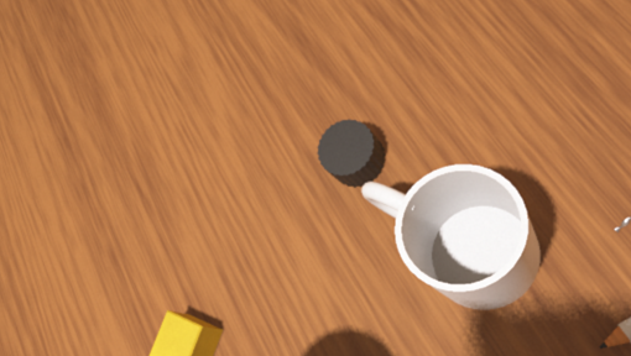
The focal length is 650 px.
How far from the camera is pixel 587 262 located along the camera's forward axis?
0.373 metres

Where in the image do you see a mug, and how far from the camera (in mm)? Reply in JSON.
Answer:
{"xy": [464, 234], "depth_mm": 400}

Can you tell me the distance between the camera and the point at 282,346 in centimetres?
42.7

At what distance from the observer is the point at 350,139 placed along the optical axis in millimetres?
424

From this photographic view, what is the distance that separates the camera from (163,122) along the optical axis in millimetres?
524

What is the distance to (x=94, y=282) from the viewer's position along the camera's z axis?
19.81 inches

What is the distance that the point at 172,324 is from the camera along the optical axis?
430mm

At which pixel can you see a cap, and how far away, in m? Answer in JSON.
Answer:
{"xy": [351, 153], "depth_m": 0.420}
